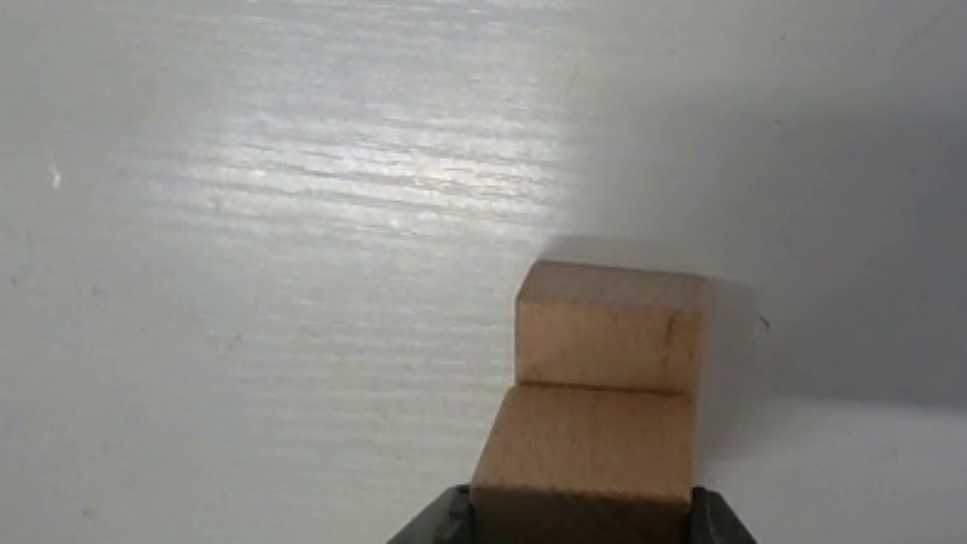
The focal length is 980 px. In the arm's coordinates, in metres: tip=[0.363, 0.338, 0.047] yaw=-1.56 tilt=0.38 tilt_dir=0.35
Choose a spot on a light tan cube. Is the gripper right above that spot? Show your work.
Light tan cube: pixel (582, 510)
Where the gripper would land: (583, 513)
Gap right in the image ≈ 0.002 m
Gap up in the image ≈ 0.009 m
Image right, in the arm's axes = (cos(yaw), sin(yaw)) = (cos(-1.56), sin(-1.56)) = (0.011, -1.000)
Image up, in the arm's axes = (-sin(yaw), cos(yaw)) = (1.000, 0.011)
Move = gap right · image right + gap up · image up = 0.002 · (0.011, -1.000) + 0.009 · (1.000, 0.011) = (0.009, -0.002) m
Goal = tip + move = (0.363, 0.338) + (0.009, -0.002) = (0.372, 0.336) m
Distance to move = √(0.009² + (-0.002)²) = 0.009 m
Lined up (within 0.02 m)? 0.009 < 0.02, so yes
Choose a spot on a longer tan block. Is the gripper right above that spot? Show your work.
Longer tan block: pixel (607, 330)
Where the gripper would land: (583, 513)
Gap right in the image ≈ 0.001 m
Gap up in the image ≈ 0.023 m
Image right, in the arm's axes = (cos(yaw), sin(yaw)) = (cos(-1.56), sin(-1.56)) = (0.011, -1.000)
Image up, in the arm's axes = (-sin(yaw), cos(yaw)) = (1.000, 0.011)
Move = gap right · image right + gap up · image up = 0.001 · (0.011, -1.000) + 0.023 · (1.000, 0.011) = (0.023, -0.001) m
Goal = tip + move = (0.363, 0.338) + (0.023, -0.001) = (0.386, 0.337) m
Distance to move = √(0.023² + (-0.001)²) = 0.023 m
Lined up (within 0.02 m)? 0.023 ≥ 0.02, so no
